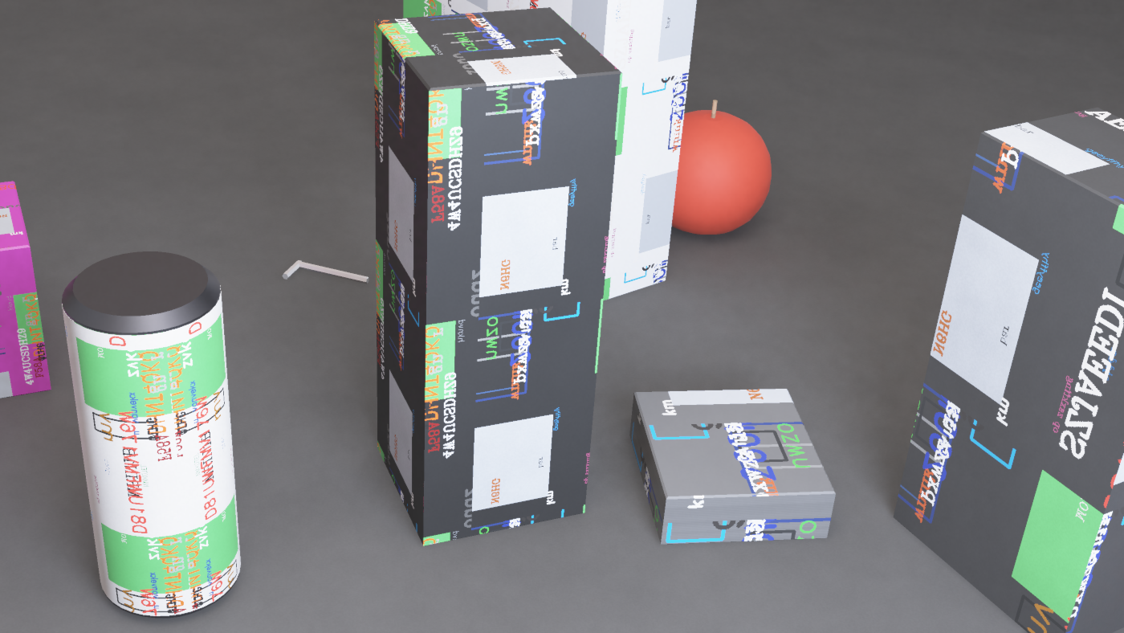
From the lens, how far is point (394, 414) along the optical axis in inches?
23.69

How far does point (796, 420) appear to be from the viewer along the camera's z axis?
25.11 inches

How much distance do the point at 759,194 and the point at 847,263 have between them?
0.214ft

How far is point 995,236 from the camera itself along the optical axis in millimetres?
533

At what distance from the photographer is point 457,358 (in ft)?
1.790

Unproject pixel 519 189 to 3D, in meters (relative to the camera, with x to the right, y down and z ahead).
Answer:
(-0.016, -0.046, 0.518)

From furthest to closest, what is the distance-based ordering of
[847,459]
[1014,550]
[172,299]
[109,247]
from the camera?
1. [109,247]
2. [847,459]
3. [1014,550]
4. [172,299]

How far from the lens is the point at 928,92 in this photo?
41.66 inches

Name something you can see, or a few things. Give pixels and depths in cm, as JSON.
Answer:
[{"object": "box", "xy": [729, 467], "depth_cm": 60.5}]

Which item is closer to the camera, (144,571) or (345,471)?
(144,571)

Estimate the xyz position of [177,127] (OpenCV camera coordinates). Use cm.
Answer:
(-24.9, -12.2, 92.6)

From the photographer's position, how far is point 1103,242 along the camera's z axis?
1.609ft

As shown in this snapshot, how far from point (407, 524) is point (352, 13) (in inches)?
24.86

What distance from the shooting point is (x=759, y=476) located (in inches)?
23.64

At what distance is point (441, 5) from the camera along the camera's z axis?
0.795 meters

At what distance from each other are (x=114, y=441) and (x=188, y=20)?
66.9cm

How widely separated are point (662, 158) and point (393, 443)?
0.228 meters

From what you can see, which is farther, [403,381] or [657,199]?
[657,199]
